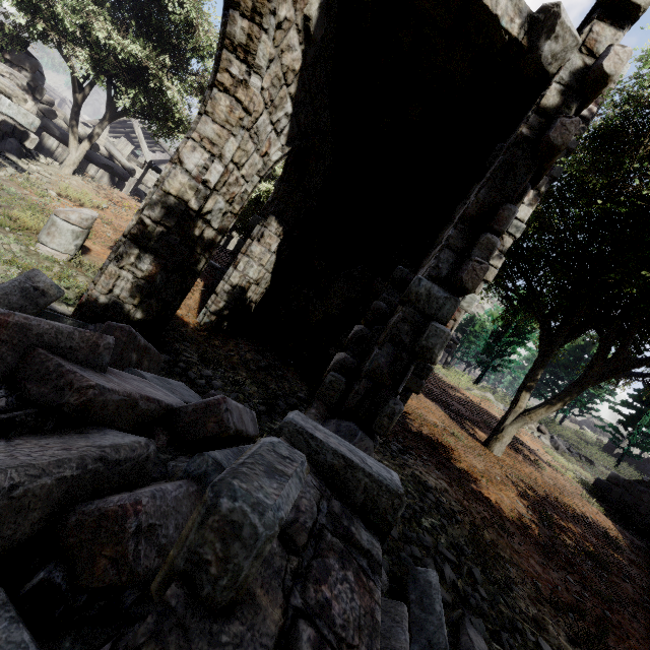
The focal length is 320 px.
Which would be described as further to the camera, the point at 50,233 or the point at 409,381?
the point at 409,381

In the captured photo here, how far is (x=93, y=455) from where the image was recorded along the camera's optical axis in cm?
123

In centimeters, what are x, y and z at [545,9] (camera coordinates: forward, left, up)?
(341, -232, 331)

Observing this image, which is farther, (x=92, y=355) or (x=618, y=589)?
(x=618, y=589)

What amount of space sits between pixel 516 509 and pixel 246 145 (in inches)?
315

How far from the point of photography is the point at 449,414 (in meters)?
11.2

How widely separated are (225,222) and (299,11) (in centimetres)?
260

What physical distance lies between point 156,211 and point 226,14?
2.14 m

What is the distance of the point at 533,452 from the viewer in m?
12.4

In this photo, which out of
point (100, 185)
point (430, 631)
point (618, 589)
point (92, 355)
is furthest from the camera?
point (100, 185)

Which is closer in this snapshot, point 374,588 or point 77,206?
point 374,588

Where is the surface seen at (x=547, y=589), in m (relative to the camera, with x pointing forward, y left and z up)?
(4.52, -3.10, -3.68)

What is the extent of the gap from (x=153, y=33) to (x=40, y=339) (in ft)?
37.7

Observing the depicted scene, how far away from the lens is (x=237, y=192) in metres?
4.66

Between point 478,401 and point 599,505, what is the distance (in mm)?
7190

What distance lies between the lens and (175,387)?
3.11m

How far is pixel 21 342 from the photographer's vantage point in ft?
5.47

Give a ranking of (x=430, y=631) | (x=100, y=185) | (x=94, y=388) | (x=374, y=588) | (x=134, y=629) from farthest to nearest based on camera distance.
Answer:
(x=100, y=185) > (x=430, y=631) > (x=94, y=388) > (x=374, y=588) > (x=134, y=629)

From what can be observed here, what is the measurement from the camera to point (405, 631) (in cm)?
180

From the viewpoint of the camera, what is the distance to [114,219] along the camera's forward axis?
9188mm

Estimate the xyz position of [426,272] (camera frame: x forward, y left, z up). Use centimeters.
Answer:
(351, -109, 56)

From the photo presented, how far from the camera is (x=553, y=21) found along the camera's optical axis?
11.1 feet

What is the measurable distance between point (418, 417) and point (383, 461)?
13.2 ft
